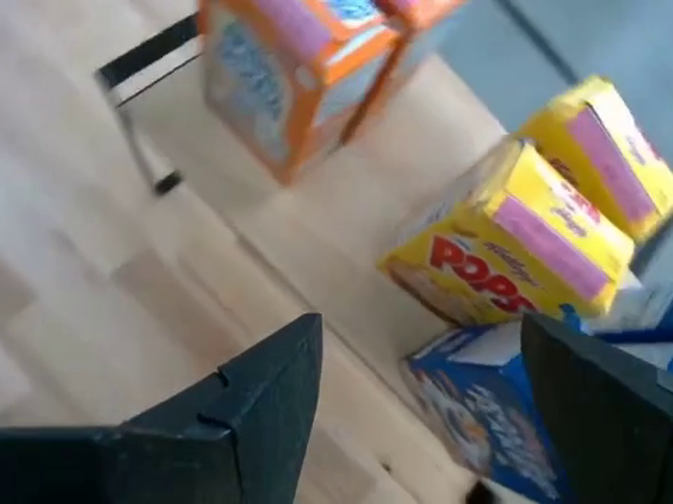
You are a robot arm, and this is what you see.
**Question:** whats closer to the camera the point at (309, 350) or the point at (283, 245)
**Answer:** The point at (309, 350)

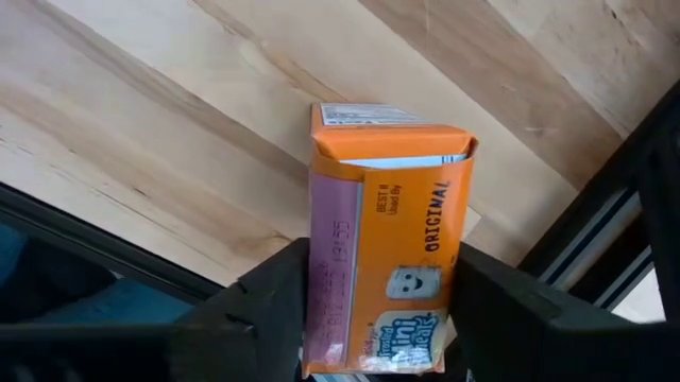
**Question:** whats closer to the camera the point at (559, 206) or the point at (254, 186)
**Answer:** The point at (254, 186)

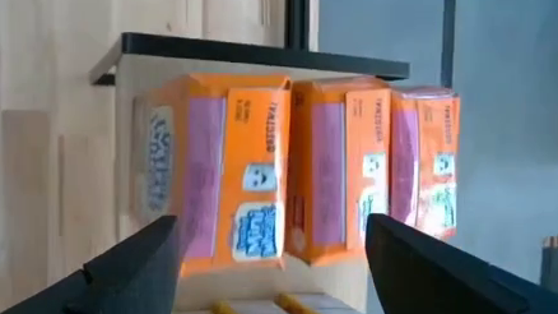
**Question:** whats closer to the camera the point at (43, 176) or the point at (506, 231)
**Answer:** The point at (43, 176)

